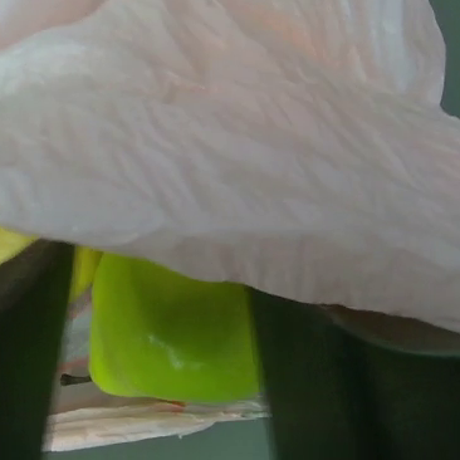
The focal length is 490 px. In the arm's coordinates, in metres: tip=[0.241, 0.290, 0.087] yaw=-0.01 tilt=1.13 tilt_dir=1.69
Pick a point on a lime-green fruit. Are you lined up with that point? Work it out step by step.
Lime-green fruit: pixel (170, 333)
Where the gripper would land, going straight down: (204, 249)
Offset right in the image ≈ 0.005 m, ignoring height (the point only appears left of the landing spot because of the viewpoint)
Offset up in the image ≈ -0.029 m
Image right, in the arm's axes = (cos(yaw), sin(yaw)) = (cos(-0.01), sin(-0.01)) = (1.000, -0.010)
Image up, in the arm's axes = (-sin(yaw), cos(yaw)) = (0.010, 1.000)
Move = offset right × image right + offset up × image up = 0.005 × (1.000, -0.010) + (-0.029) × (0.010, 1.000) = (0.005, -0.029) m
Target = tip + move = (0.241, 0.290) + (0.005, -0.029) = (0.246, 0.261) m
Distance to move = √(0.005² + (-0.029)²) = 0.029 m
Lined up (within 0.02 m)? 0.029 ≥ 0.02, so no
